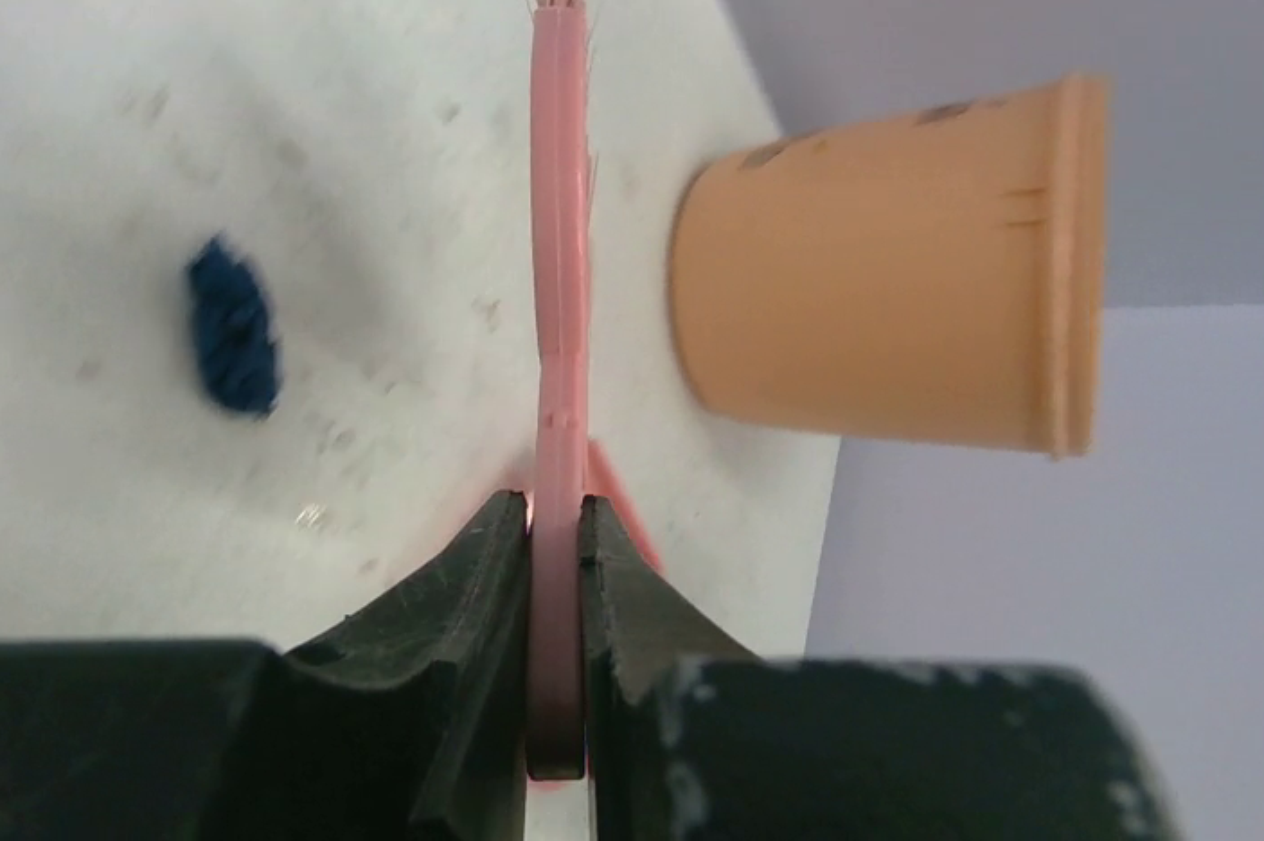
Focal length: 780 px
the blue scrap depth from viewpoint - 26 cm.
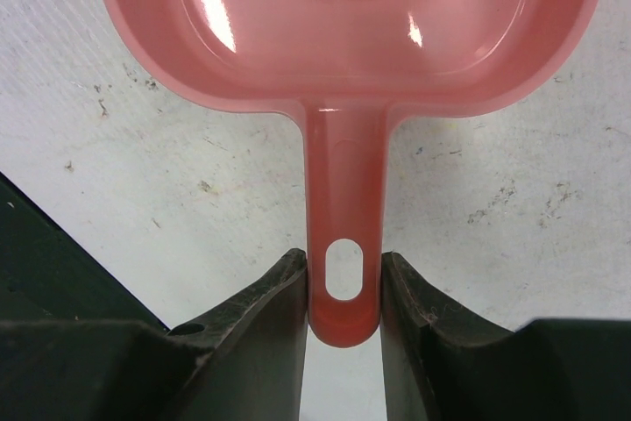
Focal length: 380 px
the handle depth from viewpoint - 12 cm.
